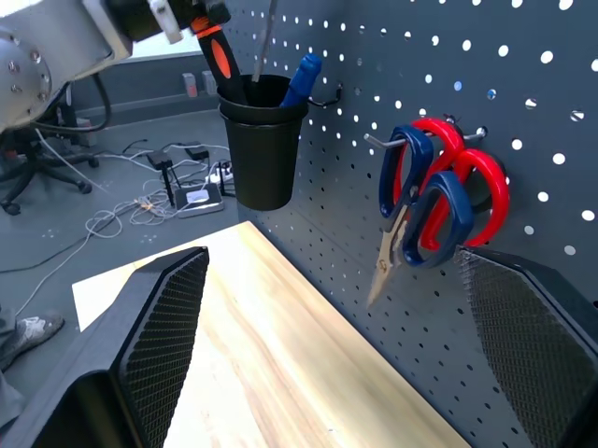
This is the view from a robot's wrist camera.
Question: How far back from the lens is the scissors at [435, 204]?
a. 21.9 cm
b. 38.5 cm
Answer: a. 21.9 cm

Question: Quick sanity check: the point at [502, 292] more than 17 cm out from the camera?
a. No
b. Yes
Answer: a. No

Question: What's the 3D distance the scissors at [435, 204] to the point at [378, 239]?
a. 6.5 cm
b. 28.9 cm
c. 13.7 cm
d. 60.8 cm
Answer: c. 13.7 cm

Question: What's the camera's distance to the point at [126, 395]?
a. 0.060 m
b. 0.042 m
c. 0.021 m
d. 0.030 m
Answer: a. 0.060 m

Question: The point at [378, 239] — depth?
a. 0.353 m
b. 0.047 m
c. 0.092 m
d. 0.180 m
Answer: a. 0.353 m

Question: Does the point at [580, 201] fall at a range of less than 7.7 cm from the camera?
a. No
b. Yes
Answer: a. No

